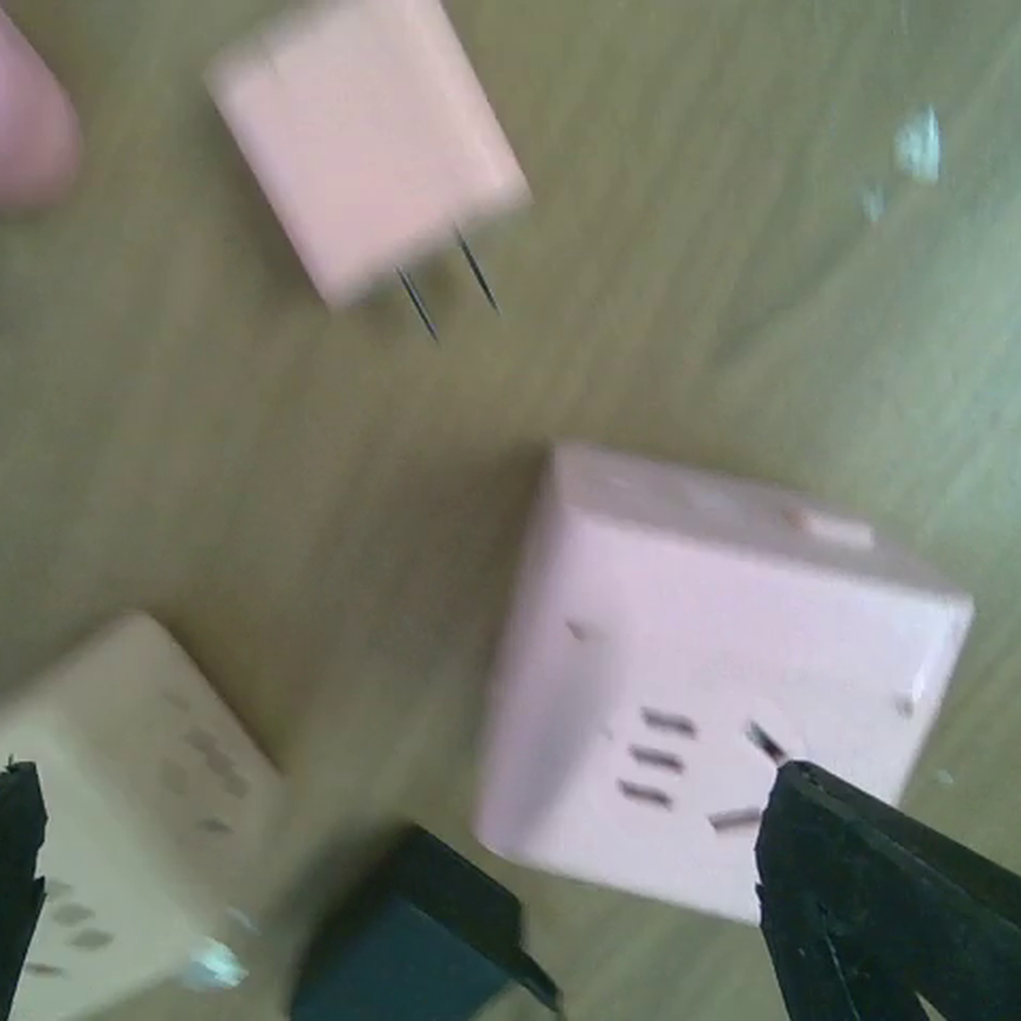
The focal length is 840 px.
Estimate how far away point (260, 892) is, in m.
0.219
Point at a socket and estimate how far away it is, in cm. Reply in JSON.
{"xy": [713, 628], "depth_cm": 11.7}
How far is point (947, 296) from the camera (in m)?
0.155
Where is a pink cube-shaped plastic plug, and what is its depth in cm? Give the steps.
Position in the image: (358, 111)
Opposite edges: (265, 188), (473, 76)
Size in pixels = sqrt((473 - 265)^2 + (188 - 76)^2) = 236 px
True size: about 4.0 cm
Depth = focal length * true size / size in pixels = 840 * 4.0 / 236 = 14.2 cm
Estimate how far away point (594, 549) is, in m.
0.118
